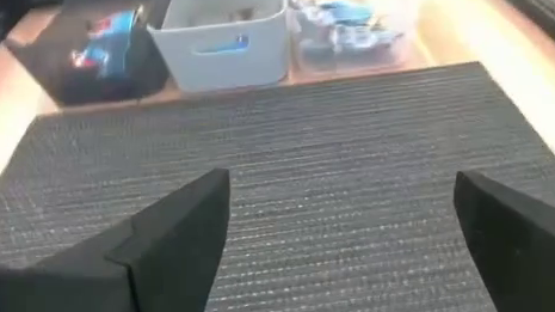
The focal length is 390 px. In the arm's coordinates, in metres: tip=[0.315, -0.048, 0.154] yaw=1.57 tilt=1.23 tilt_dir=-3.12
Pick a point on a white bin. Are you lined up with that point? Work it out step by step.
White bin: at (221, 38)
Where the gripper would land, going straight down: below the picture
Offset right in the picture ≈ -0.104 m
Offset up in the picture ≈ 0.265 m
Picture right, in the arm's axes = (cos(yaw), sin(yaw)) = (cos(1.57), sin(1.57)) = (0.001, 1.000)
Picture up, in the arm's axes = (-sin(yaw), cos(yaw)) = (-1.000, 0.001)
Move = offset right × picture right + offset up × picture up = -0.104 × (0.001, 1.000) + 0.265 × (-1.000, 0.001) = (-0.265, -0.104) m
Goal = tip + move = (0.315, -0.048) + (-0.265, -0.104) = (0.050, -0.152) m
Length of the move = √((-0.265)² + (-0.104)²) = 0.285 m
Lined up (within 0.02 m)? 0.285 ≥ 0.02, so no
